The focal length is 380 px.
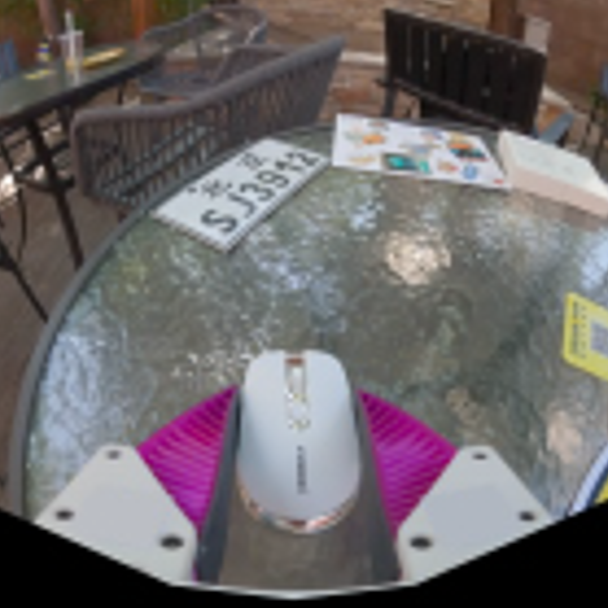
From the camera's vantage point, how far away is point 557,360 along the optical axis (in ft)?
0.752

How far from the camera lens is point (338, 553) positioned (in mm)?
155

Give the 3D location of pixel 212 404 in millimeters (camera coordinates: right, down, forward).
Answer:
(-33, 38, 135)

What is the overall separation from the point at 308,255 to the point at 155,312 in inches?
4.77

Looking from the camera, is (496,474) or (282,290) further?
(282,290)

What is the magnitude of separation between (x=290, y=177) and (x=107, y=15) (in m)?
3.997

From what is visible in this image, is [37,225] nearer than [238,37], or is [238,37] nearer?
[37,225]

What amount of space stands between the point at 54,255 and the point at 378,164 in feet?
4.694

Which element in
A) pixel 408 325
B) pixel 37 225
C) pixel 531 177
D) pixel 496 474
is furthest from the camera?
pixel 37 225

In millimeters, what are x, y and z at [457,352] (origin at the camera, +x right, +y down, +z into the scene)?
(100, 34, 237)

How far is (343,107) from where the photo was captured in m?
2.067

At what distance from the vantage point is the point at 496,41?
642 mm

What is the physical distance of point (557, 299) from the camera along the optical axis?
268 millimetres

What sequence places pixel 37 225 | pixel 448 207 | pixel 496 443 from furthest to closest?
pixel 37 225
pixel 448 207
pixel 496 443

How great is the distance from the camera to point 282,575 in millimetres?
145

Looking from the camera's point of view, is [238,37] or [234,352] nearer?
[234,352]

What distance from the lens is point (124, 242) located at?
292mm

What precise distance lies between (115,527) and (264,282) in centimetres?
21.4

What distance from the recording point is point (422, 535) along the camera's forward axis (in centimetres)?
7.2

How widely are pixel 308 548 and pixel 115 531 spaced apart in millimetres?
119

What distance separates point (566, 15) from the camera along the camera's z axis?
2.515 m

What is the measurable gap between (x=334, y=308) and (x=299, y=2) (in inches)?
155.69

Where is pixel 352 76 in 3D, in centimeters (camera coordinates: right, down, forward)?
(29.0, -130.0, 192.0)
